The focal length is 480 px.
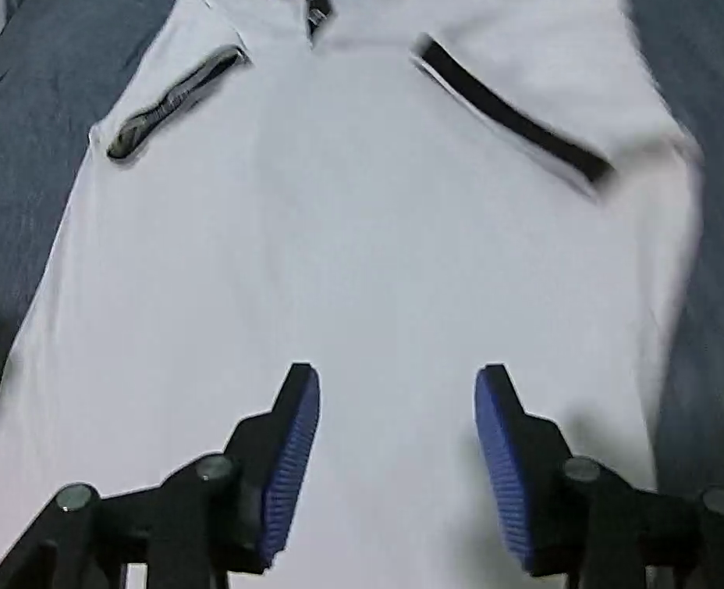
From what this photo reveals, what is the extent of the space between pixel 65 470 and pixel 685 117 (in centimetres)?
43.3

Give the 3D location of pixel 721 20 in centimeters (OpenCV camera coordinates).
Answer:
(24.1, -18.2, 21.7)

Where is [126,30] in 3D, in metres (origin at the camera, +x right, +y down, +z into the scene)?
(-0.285, -0.301, 0.455)

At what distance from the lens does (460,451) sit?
190mm

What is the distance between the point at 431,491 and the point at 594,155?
17.7cm

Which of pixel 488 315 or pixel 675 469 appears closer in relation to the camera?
pixel 675 469

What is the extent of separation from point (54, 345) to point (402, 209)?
273 mm

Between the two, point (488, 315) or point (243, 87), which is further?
point (243, 87)

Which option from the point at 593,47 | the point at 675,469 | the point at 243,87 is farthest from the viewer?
the point at 243,87

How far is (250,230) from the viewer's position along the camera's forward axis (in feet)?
0.89

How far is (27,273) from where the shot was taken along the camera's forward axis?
0.35 metres

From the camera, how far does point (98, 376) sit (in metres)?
0.28

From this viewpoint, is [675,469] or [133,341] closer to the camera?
[675,469]

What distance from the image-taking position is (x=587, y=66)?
234mm

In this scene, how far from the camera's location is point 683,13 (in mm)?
225

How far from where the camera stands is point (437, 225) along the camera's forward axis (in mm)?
232

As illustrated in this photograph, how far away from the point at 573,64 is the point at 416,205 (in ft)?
0.42

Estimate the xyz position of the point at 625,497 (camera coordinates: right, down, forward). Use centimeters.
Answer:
(4.2, 3.4, 6.5)

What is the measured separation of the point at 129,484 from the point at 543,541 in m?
0.25

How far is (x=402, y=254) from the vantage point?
0.23 metres

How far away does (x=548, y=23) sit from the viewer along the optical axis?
25.5cm

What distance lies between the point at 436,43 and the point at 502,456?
0.26 meters

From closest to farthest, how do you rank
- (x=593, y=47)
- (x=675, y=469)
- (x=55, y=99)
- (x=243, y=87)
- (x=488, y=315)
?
(x=675, y=469)
(x=488, y=315)
(x=593, y=47)
(x=243, y=87)
(x=55, y=99)
